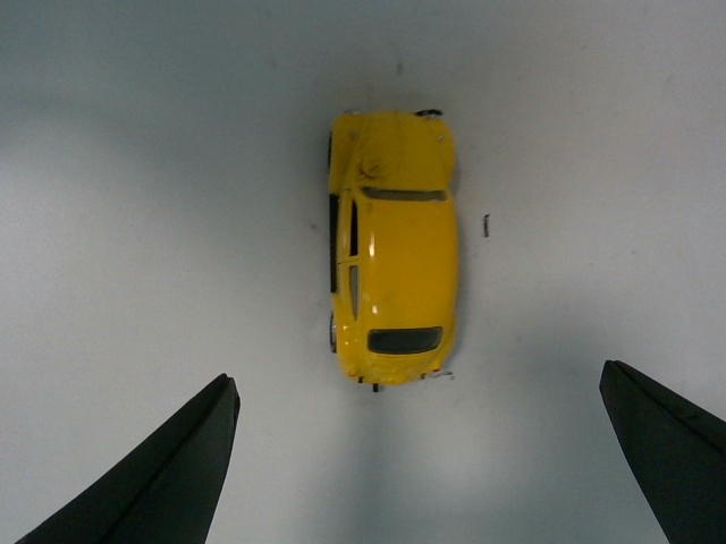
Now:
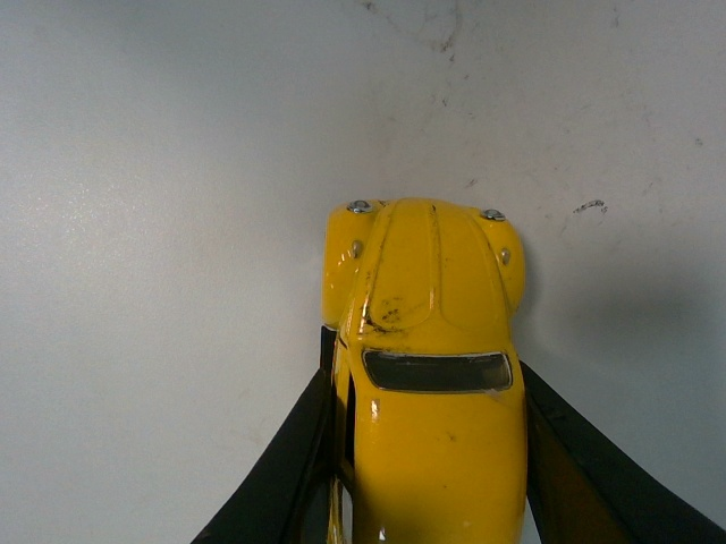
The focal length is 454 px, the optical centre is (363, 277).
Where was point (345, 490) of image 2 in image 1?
on the gripper
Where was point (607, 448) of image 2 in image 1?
on the gripper
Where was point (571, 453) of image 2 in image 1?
on the gripper
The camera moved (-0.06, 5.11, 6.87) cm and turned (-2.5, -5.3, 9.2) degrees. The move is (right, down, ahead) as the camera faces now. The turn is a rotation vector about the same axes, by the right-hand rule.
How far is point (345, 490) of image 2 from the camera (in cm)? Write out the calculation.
Same point in image 1: it moves with the camera, so can't triangulate
Depth by eye ≈ 8.3 cm
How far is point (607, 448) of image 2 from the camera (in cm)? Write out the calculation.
Same point in image 1: it moves with the camera, so can't triangulate
Depth by eye ≈ 7.1 cm
